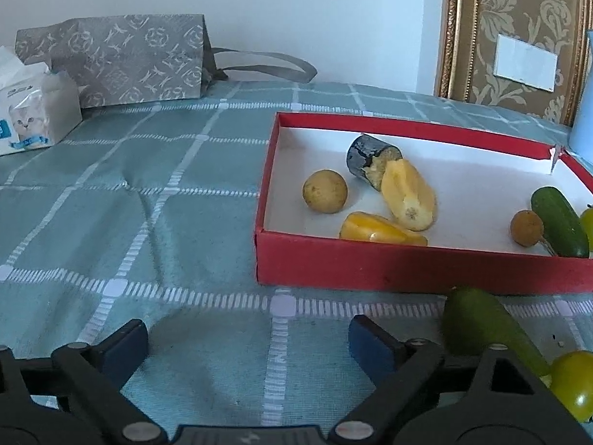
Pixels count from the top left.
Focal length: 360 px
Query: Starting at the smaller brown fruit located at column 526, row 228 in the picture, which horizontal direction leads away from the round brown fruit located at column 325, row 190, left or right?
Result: Right.
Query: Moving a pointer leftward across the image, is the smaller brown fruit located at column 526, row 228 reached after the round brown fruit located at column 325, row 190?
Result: No.
